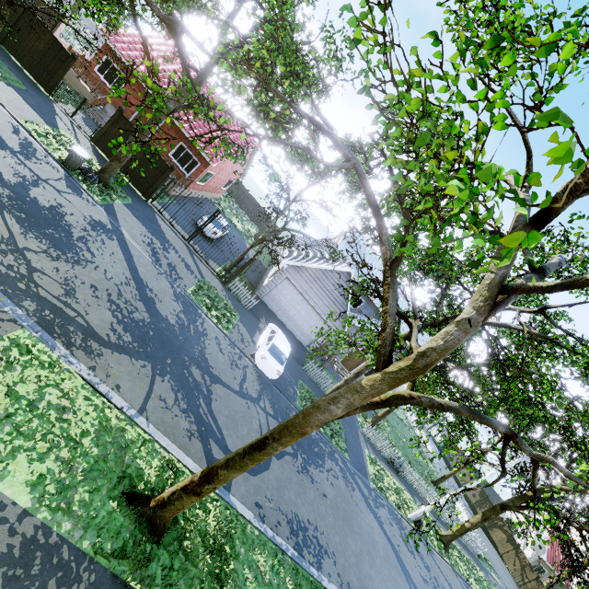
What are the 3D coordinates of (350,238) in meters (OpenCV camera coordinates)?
(5.60, -5.60, 29.62)

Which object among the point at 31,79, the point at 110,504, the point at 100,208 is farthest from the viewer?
the point at 31,79

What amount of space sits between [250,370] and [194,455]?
599cm

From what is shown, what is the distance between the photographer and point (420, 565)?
1567 centimetres

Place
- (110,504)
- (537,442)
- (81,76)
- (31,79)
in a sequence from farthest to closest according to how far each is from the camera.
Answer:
(81,76), (537,442), (31,79), (110,504)

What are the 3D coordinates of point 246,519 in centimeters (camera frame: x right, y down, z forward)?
(-144, 669, 875)

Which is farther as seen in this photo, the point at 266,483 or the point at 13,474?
the point at 266,483

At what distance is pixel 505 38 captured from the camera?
6.92ft

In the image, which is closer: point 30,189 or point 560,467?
point 560,467

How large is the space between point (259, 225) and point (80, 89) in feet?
76.0

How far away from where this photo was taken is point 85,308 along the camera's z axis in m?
8.97

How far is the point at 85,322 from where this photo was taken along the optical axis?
8.65m

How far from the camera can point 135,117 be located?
2098cm

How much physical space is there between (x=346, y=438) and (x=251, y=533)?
11.1m

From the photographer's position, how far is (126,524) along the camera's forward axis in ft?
20.2

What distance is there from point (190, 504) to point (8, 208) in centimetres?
1011

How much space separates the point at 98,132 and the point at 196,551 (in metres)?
19.5

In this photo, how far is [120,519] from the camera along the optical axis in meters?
6.13

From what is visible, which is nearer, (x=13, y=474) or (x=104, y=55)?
(x=13, y=474)

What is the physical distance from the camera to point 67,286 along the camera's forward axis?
29.5 ft

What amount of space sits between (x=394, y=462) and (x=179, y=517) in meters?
19.0

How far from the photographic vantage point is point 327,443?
16.2 meters

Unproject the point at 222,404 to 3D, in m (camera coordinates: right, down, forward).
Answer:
(-2.75, 4.18, 11.20)
